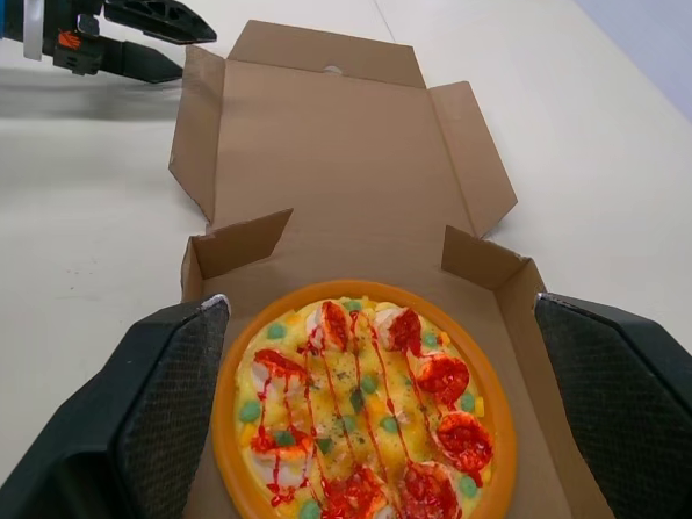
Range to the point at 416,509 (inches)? The camera is 8.4 in from the point at 416,509.
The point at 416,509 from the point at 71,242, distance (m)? Straight line: 0.256 m.
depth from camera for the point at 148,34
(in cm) 34.8 cm from the camera.
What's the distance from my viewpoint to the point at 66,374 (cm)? Approximately 24.4 cm.
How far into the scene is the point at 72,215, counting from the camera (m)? It's roughly 0.301 m from the lens.
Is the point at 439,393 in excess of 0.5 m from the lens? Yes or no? No
